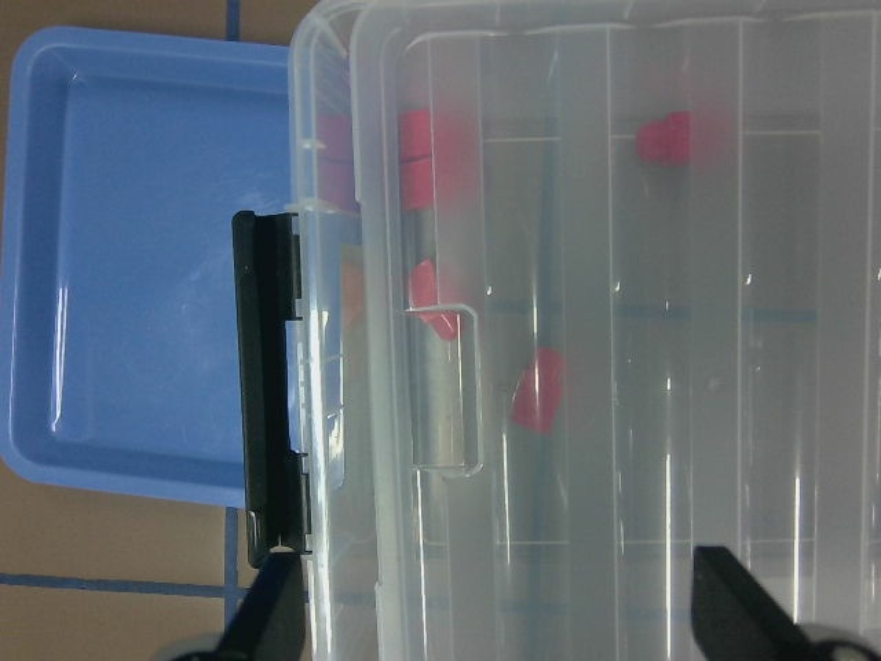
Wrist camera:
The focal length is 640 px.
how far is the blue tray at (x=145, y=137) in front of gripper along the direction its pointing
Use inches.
13.2 in
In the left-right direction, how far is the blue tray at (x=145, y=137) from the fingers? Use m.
left by 0.236 m
